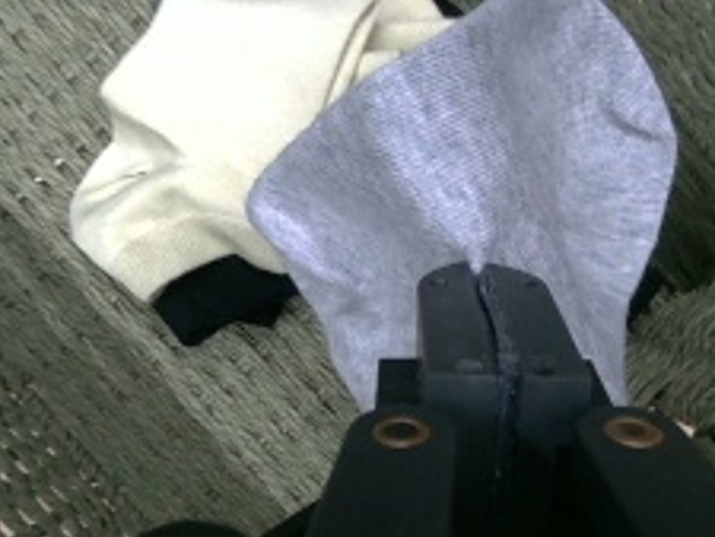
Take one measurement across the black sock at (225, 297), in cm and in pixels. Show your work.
Real span ≈ 2.1 cm
Edge pixels: (216, 261), (232, 323)
Span in the image = √((232 − 216)² + (323 − 261)²) = 64 px
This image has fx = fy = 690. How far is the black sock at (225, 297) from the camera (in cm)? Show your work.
Depth = focal length × real span ÷ span in the image = 690 × 2.1 ÷ 64 = 22.6 cm
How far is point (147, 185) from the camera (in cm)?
22.1
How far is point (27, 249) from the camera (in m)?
0.255
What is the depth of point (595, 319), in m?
0.154
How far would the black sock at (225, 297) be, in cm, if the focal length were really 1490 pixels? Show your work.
Depth = focal length × real span ÷ span in the image = 1490 × 2.1 ÷ 64 = 48.9 cm
